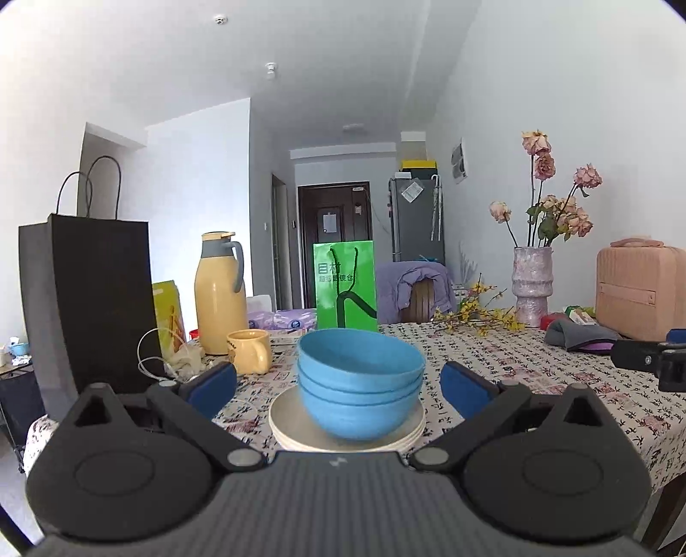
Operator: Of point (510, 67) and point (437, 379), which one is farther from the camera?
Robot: Point (510, 67)
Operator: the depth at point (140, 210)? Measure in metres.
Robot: 3.01 m
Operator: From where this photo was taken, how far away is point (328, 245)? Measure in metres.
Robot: 0.87 m
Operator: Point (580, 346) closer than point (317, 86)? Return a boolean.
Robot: True
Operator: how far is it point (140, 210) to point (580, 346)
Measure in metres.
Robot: 3.81 m
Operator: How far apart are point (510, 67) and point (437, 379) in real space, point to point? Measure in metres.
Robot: 1.67 m
